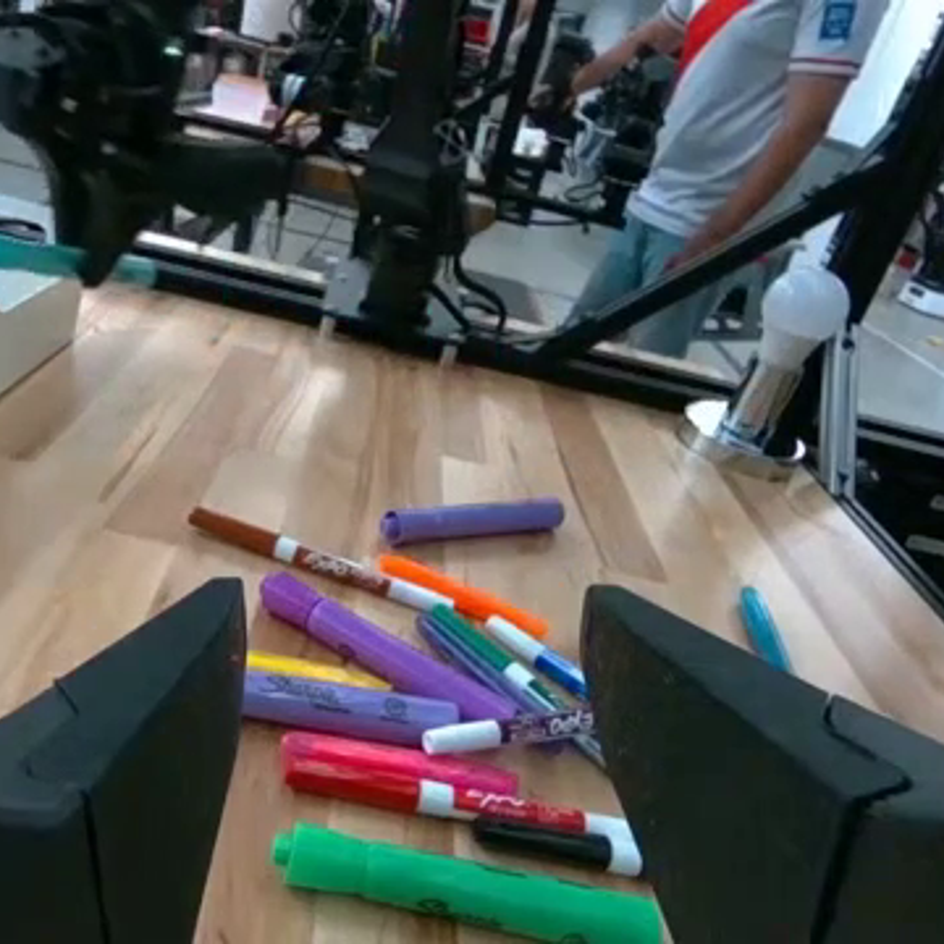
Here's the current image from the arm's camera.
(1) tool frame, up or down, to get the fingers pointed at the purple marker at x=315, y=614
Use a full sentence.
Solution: To aim directly at the purple marker at x=315, y=614, the end effector must shift, in its own frame, down.
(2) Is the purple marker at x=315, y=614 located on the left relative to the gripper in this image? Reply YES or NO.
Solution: YES.
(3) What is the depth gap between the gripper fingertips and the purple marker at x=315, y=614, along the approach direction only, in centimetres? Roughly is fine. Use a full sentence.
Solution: The approach depth from the fingertips to the purple marker at x=315, y=614 is about 23 centimeters.
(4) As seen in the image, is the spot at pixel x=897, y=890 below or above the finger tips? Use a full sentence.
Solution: In the image, the spot at pixel x=897, y=890 is below the finger tips.
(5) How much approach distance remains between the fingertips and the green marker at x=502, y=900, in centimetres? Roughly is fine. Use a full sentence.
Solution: In the gripper's forward direction, the gap from the tips to the green marker at x=502, y=900 measures 10 centimeters.
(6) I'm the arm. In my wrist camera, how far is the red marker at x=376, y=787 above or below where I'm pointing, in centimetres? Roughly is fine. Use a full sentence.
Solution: In gripper coordinates, the vertical delta from the gripper's pointing axis to the red marker at x=376, y=787 is 14 centimeters down.
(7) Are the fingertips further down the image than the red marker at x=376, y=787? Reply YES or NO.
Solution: NO.
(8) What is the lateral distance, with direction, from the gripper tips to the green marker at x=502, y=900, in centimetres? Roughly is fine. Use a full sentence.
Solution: To be in line with the green marker at x=502, y=900, the fingertips should slide 3 centimeters to the right.
